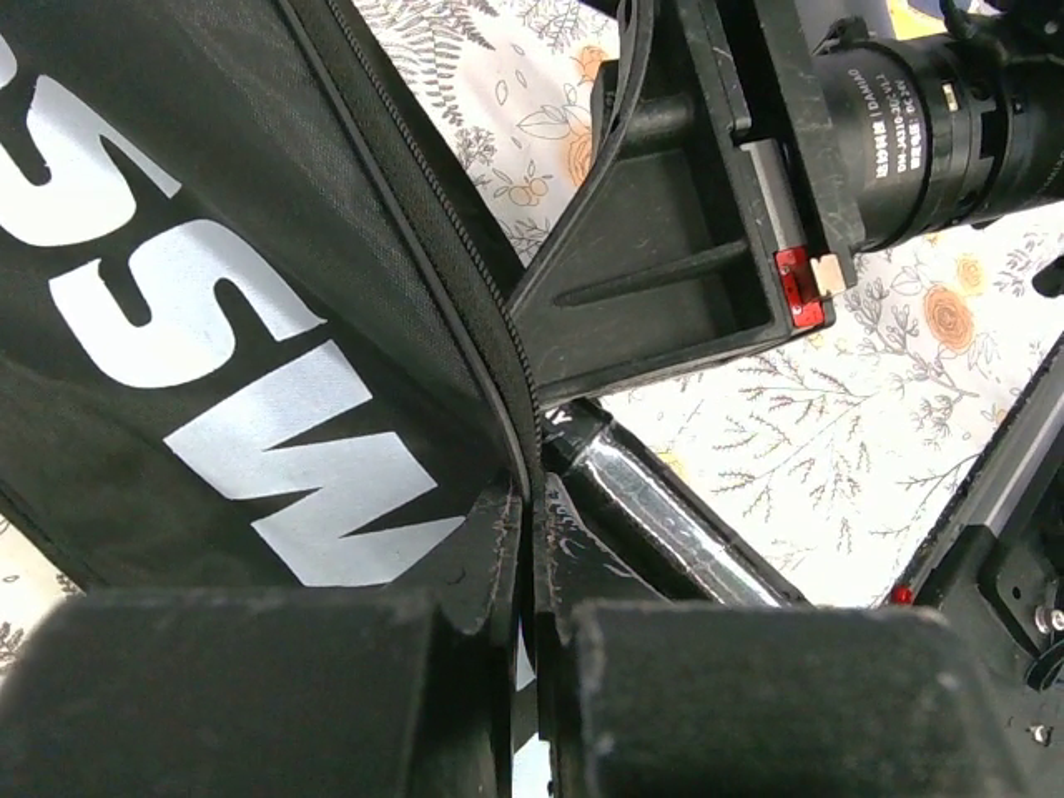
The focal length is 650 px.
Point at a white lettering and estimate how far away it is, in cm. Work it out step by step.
Location: (187, 341)
Edges: (156, 237), (215, 369)
Span in pixels = √((215 - 156)² + (369 - 237)²) = 145 px
Actual span ≈ 4.7 cm
Depth = focal length × actual span / span in pixels = 650 × 4.7 / 145 = 21.1 cm
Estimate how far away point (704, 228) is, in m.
0.167
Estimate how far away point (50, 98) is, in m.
0.202
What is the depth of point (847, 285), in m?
0.150
